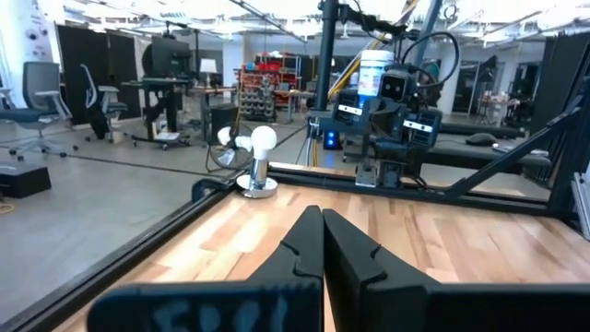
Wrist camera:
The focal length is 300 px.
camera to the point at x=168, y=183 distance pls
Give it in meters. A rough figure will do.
2.9
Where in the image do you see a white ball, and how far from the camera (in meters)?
x=261, y=150, 0.7 metres
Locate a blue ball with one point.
can't see any blue ball
